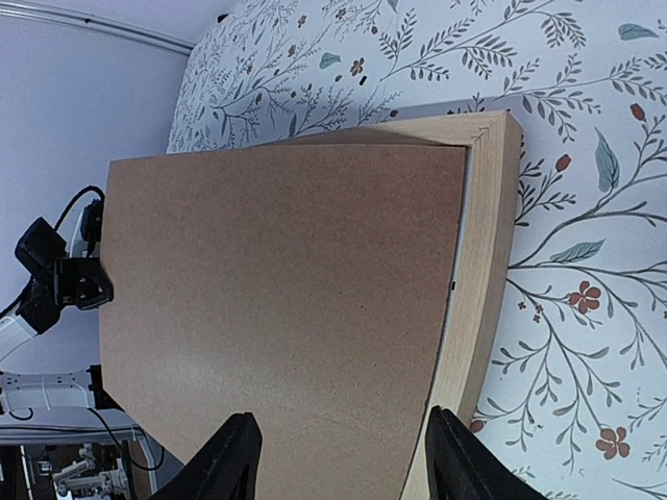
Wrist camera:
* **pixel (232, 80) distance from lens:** 18.6 inches
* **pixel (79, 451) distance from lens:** 39.0 inches
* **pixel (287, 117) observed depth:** 13.7 inches
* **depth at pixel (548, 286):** 6.1 inches
